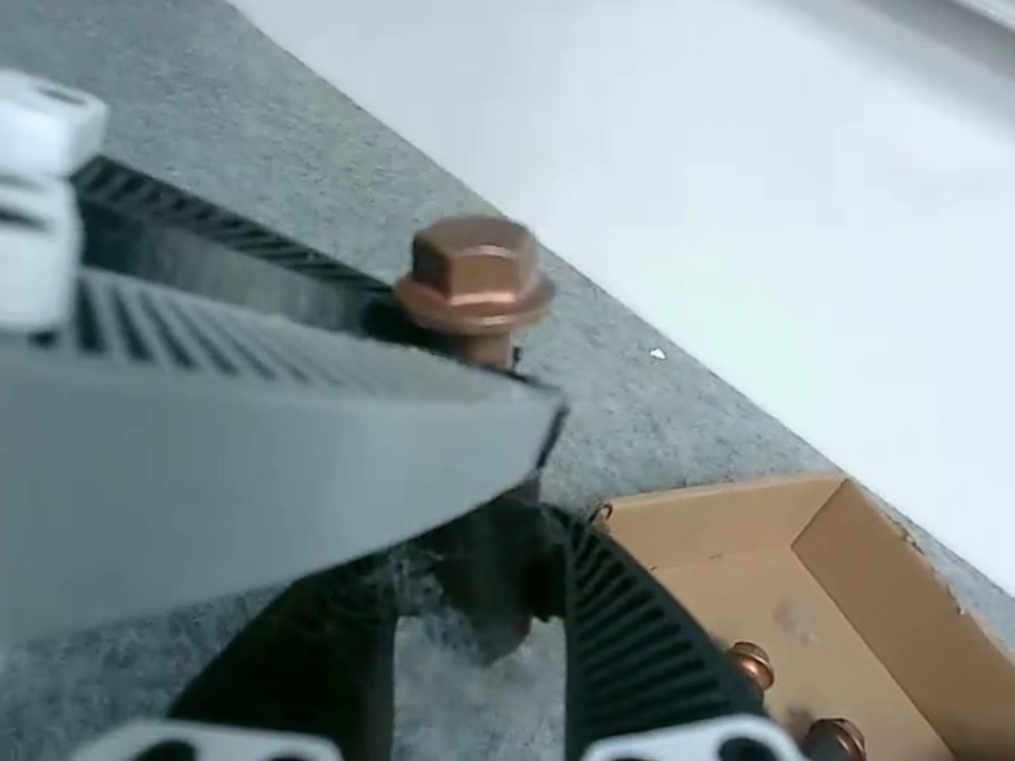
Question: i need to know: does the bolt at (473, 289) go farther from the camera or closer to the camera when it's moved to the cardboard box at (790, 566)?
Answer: farther

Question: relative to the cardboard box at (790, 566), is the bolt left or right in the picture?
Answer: left

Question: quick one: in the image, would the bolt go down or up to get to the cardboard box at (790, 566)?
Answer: down

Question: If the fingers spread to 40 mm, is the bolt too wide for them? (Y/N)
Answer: N

